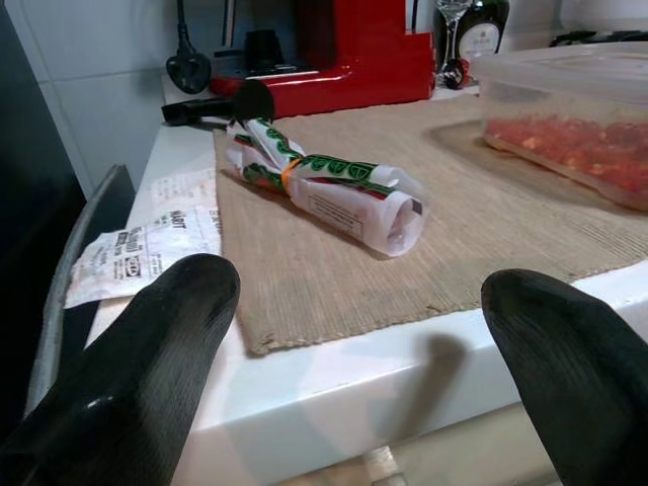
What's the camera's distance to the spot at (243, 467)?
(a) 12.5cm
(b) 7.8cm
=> (a) 12.5cm
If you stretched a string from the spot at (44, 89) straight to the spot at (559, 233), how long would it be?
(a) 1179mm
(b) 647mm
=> (b) 647mm
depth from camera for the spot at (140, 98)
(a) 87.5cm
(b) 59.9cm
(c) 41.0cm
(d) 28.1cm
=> (b) 59.9cm
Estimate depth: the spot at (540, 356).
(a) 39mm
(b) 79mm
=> (b) 79mm
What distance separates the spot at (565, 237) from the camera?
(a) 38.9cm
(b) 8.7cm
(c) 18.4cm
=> (c) 18.4cm
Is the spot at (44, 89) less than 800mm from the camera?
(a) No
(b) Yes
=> (b) Yes
